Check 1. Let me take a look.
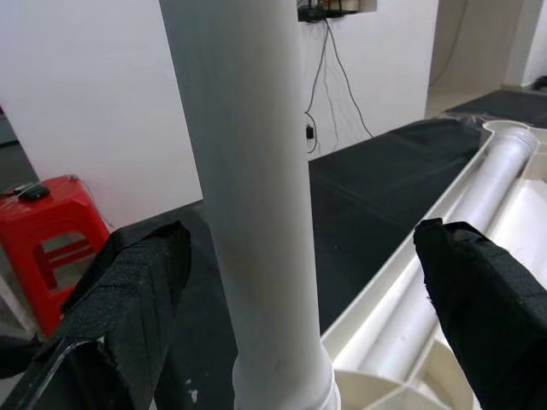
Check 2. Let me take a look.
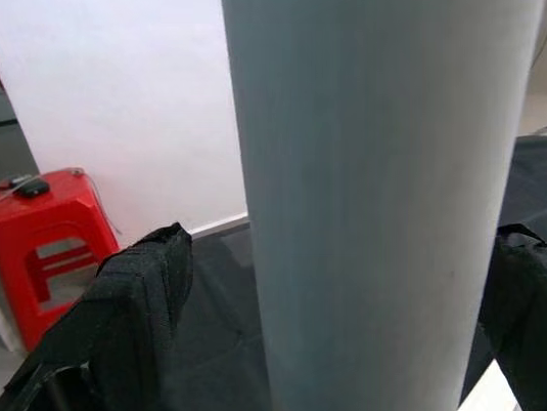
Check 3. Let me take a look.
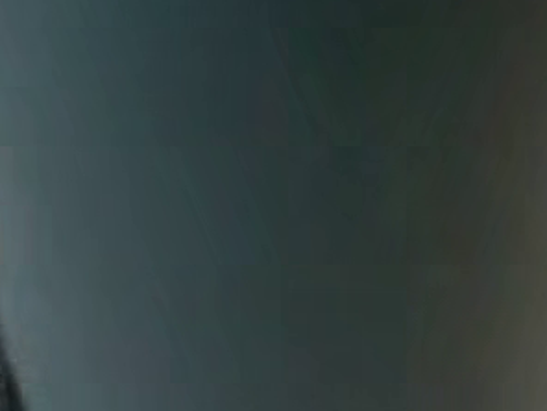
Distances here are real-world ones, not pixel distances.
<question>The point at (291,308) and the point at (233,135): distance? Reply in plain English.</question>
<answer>As the crow flies, the point at (291,308) to the point at (233,135) is 1.2 centimeters.</answer>
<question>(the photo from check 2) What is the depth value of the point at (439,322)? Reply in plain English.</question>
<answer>The camera's distance to the point at (439,322) comes out to 6.9 centimeters.</answer>
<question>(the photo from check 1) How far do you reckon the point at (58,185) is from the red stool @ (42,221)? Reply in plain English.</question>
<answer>Taking depth into account, the point at (58,185) and the red stool @ (42,221) are 14.0 centimeters apart.</answer>
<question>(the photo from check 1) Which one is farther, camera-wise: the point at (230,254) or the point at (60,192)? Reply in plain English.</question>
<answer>Of the two, the point at (230,254) and the point at (60,192), the farther is the point at (60,192).</answer>
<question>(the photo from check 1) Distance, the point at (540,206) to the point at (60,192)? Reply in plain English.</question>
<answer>The point at (540,206) and the point at (60,192) are 110.9 centimeters apart.</answer>
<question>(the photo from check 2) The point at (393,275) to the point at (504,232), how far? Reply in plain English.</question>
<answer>Straight-line distance, the point at (393,275) to the point at (504,232): 4.4 centimeters.</answer>
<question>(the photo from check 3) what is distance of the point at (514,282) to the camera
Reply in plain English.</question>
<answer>The point at (514,282) has a depth from the camera of 5.0 centimeters.</answer>
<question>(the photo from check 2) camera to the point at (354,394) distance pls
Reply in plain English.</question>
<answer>The depth at the point at (354,394) is 7.3 centimeters.</answer>
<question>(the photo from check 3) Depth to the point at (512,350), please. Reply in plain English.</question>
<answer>The camera sees the point at (512,350) at a depth of 5.2 centimeters.</answer>
